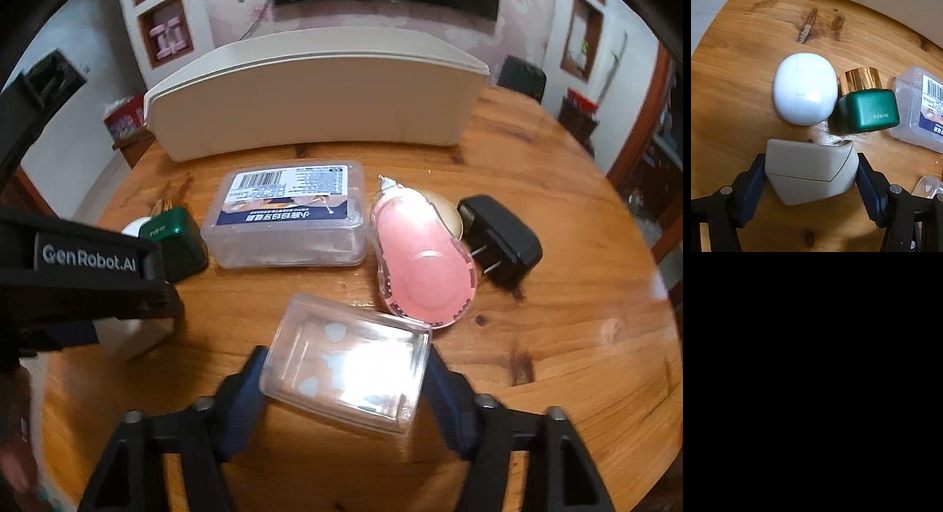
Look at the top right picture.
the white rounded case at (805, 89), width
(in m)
0.044 m.
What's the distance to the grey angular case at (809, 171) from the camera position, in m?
0.095 m.
